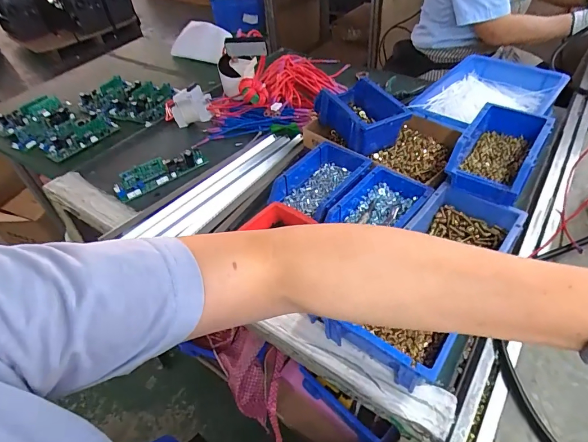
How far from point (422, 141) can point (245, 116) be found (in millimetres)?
383

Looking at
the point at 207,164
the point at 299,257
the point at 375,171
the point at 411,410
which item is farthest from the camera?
the point at 207,164

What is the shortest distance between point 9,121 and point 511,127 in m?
1.196

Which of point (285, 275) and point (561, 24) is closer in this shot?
point (285, 275)

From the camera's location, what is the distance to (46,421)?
0.191 meters

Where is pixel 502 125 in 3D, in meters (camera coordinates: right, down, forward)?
(0.334, -0.153, 0.601)

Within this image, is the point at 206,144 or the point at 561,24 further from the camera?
the point at 561,24

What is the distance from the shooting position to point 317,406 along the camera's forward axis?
2.465 ft

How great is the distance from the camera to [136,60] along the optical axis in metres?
1.318

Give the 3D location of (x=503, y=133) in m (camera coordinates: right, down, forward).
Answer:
(0.339, -0.141, 0.606)

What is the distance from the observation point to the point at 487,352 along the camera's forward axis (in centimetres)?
48.4

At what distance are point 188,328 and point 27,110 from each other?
1.092m

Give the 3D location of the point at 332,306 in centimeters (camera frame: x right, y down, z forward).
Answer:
(2.6, 5.7, 25.1)

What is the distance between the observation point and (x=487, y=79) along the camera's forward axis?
84.7 centimetres

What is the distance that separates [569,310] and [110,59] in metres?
1.571

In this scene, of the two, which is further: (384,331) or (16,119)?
(16,119)

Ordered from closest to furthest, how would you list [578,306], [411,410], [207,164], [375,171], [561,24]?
1. [578,306]
2. [411,410]
3. [375,171]
4. [207,164]
5. [561,24]

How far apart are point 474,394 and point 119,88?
113.5cm

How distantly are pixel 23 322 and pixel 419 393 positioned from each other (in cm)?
40.1

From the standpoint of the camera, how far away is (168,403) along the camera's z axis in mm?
1171

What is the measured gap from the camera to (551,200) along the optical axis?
66.9 cm

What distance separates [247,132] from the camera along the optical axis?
803 millimetres

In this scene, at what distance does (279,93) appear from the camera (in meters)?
0.815
